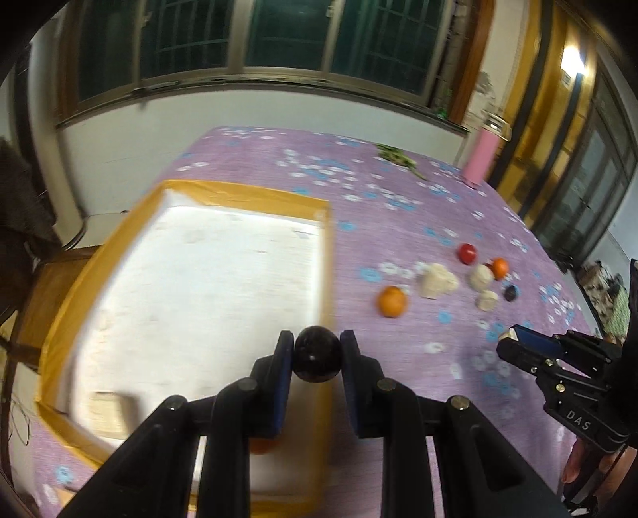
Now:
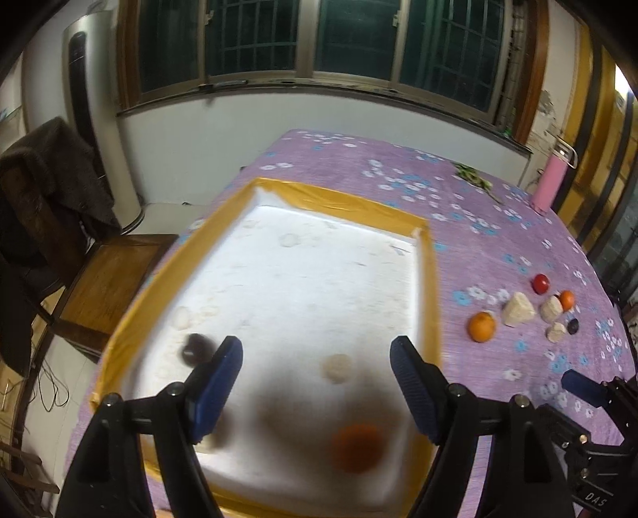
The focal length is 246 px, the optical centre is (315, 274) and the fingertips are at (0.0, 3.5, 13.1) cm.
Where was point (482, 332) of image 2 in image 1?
[392, 307]
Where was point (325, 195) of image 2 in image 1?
[227, 189]
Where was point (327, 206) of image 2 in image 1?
[231, 199]
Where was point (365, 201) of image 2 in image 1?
[265, 189]
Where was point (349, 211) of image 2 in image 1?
[251, 201]
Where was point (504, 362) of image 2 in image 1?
[423, 336]
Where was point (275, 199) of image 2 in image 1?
[184, 198]
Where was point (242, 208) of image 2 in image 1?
[153, 212]
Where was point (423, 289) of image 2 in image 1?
[323, 269]
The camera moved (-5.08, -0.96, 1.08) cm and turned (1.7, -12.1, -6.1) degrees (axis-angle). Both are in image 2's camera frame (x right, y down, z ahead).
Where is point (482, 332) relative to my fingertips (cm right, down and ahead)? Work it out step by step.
Match in image 1: (392, 307)
Lens distortion: too large to triangulate
Depth ~ 19.5 cm
Right of the camera ~ 16.5 cm
Down from the camera ~ 5.8 cm
From the fingertips = (right, down, depth) - fingertips = (16.5, 5.8, 19.5) - (0.0, 3.5, 13.1) = (16.5, 2.3, 6.4) cm
Between the fingers? no
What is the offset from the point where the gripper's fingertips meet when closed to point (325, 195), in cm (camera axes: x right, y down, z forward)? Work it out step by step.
Match in image 1: (227, 189)
Lens distortion: too large to triangulate
Depth ~ 29.5 cm
Right of the camera ~ 1.3 cm
Down from the camera ~ -9.8 cm
From the fingertips = (right, down, depth) - fingertips = (1.3, -9.8, 29.5) - (0.0, 3.5, 13.1) = (1.3, -13.3, 16.4) cm
Between the fingers? no
